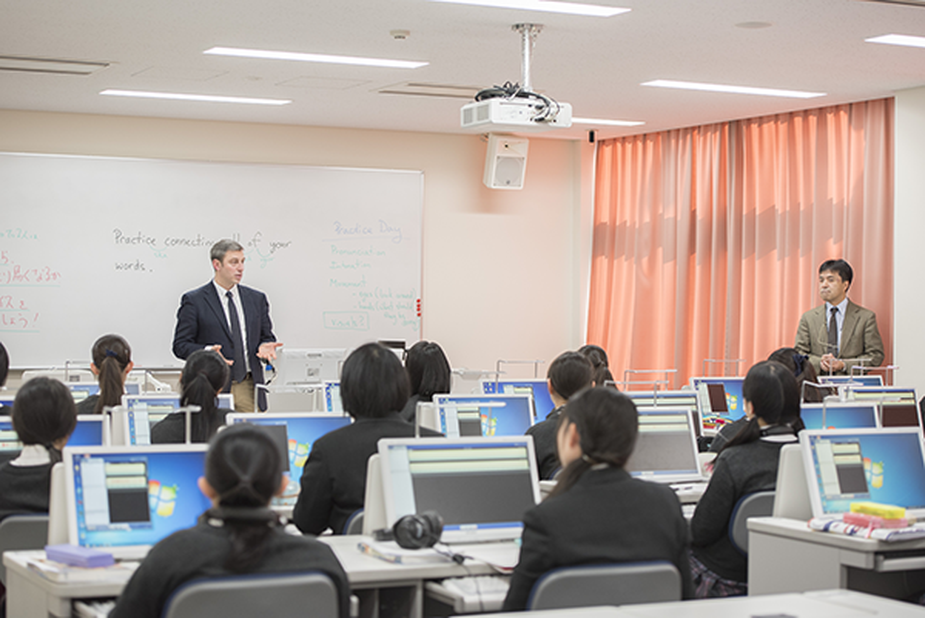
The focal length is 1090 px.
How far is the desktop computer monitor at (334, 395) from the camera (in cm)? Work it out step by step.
Edges: (332, 381), (334, 412)
Real span: about 15.9 cm
Span in pixels = sqrt((334 - 332)^2 + (412 - 381)^2) = 31 px
Distance from the camera = focal length * real span / span in pixels = 1090 * 15.9 / 31 = 559.1 cm
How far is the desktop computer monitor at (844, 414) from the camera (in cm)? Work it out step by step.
Edges: (801, 416), (877, 415)
Real span: about 33.7 cm
Span in pixels = sqrt((877 - 801)^2 + (416 - 415)^2) = 76 px
Distance from the camera = focal length * real span / span in pixels = 1090 * 33.7 / 76 = 483.3 cm
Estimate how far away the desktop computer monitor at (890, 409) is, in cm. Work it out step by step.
Edges: (845, 399), (916, 398)
Real span: about 32.6 cm
Span in pixels = sqrt((916 - 845)^2 + (399 - 398)^2) = 71 px
Distance from the camera = focal length * real span / span in pixels = 1090 * 32.6 / 71 = 500.5 cm
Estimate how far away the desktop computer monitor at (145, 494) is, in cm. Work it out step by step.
Edges: (66, 501), (209, 501)
Real span: about 37.1 cm
Span in pixels = 209 - 66 = 143 px
Distance from the camera = focal length * real span / span in pixels = 1090 * 37.1 / 143 = 282.8 cm
